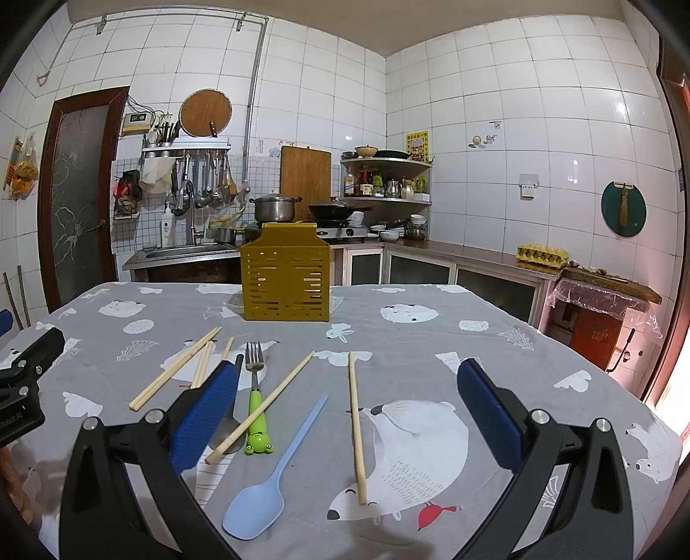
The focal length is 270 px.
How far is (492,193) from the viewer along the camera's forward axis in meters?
1.596

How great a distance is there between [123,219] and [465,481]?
5.566 feet

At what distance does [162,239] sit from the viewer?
1332mm

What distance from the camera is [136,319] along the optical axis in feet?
1.232

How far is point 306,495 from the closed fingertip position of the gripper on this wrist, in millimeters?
116

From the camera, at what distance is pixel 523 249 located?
4.093 ft

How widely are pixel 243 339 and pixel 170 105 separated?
5.789ft

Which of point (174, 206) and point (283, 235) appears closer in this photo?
point (283, 235)

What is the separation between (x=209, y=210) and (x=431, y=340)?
1583 mm

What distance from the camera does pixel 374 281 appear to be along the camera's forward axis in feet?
5.769

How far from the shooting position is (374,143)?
221.8cm

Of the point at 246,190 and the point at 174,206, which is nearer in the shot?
the point at 174,206

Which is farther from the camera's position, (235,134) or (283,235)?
(235,134)

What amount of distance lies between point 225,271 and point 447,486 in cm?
130.9

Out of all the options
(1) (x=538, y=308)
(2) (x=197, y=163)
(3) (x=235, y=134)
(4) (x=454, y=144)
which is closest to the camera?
(1) (x=538, y=308)

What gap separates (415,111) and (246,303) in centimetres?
231.5

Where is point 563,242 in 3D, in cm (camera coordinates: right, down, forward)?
(135.7, -25.3, 123.8)

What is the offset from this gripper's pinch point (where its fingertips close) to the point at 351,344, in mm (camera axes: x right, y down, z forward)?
(6, 52, 244)

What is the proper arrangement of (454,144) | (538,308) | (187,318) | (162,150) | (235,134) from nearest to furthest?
(187,318) → (538,308) → (162,150) → (235,134) → (454,144)

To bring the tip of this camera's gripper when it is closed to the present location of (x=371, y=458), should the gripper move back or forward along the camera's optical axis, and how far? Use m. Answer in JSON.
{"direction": "forward", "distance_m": 0.048}

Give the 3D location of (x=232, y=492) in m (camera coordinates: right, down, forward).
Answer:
(-0.081, 0.148, 0.131)

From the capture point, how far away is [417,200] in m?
1.981

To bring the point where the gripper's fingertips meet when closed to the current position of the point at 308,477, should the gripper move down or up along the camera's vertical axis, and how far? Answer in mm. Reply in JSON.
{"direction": "down", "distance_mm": 108}

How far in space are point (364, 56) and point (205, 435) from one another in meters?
2.933

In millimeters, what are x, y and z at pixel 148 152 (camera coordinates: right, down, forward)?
(-1174, -771, 1103)

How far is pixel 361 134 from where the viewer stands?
2115mm

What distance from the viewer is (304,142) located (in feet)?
5.961
